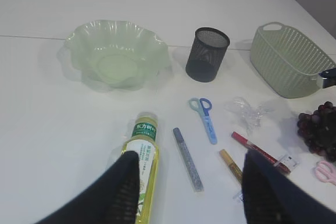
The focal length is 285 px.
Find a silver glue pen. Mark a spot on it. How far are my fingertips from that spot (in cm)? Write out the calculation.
Where the fingertips would meet: pixel (191, 169), depth: about 12.0 cm
Silver glue pen: pixel (185, 151), depth: about 51.8 cm
Forward = object depth - fingertip depth = 51.8 - 12.0 = 39.8 cm
Right of the fingertips: about -0.4 cm
Down from the fingertips: about 7.2 cm
Total distance = sqrt(forward^2 + right^2 + down^2) = sqrt(39.8^2 + (-0.4)^2 + 7.2^2) = 40.4 cm
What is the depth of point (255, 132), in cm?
61.0
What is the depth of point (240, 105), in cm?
65.5
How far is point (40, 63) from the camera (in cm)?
60.2
